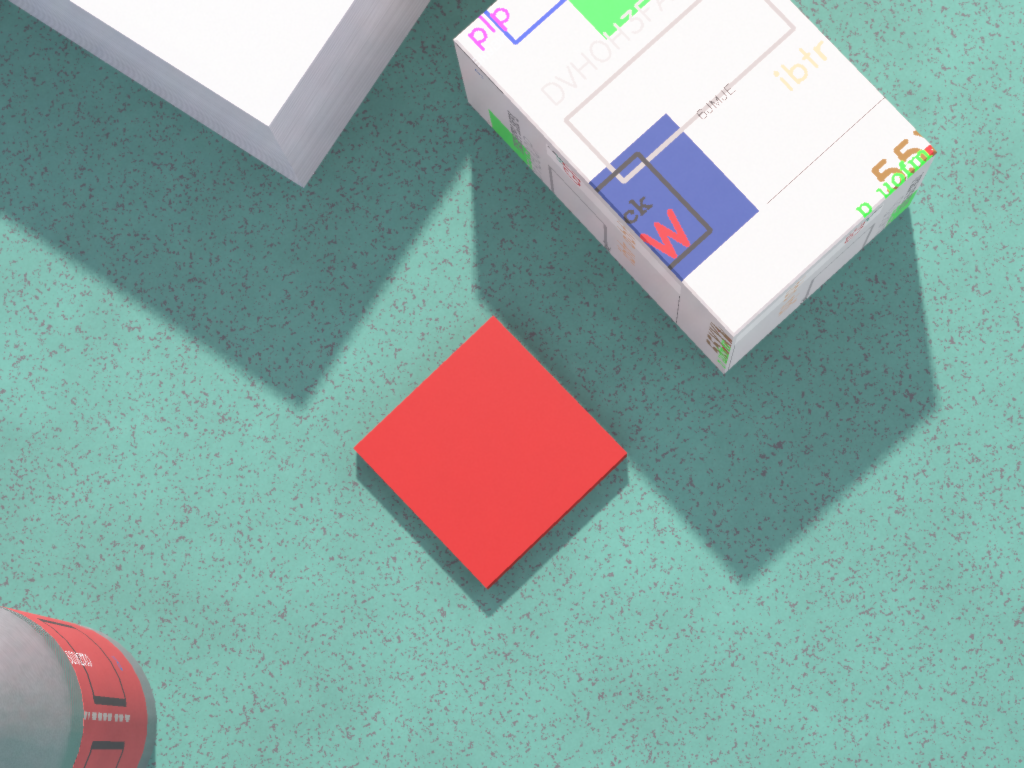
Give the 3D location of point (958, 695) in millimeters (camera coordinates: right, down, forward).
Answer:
(134, 93, 714)

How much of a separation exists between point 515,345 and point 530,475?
40mm

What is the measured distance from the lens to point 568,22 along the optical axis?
0.68 meters

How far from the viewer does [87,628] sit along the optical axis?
2.335 ft

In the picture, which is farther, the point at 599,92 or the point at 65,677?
the point at 599,92

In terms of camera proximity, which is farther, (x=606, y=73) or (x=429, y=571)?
(x=429, y=571)

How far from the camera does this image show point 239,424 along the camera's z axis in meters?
0.74

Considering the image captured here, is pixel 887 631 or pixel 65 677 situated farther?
pixel 887 631

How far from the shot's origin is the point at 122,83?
2.477 ft

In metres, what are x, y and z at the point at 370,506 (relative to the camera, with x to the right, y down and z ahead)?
(-0.043, 0.038, 0.731)

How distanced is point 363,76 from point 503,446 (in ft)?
0.40

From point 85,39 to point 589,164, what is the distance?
0.17m

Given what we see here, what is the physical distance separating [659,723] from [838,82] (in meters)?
0.20

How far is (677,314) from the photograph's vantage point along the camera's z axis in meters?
0.72

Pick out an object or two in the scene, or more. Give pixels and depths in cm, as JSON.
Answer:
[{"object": "box", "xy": [699, 146], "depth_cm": 67.4}]

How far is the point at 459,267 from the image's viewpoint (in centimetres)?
74.1

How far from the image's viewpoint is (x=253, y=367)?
739 mm

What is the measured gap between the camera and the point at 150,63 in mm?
700
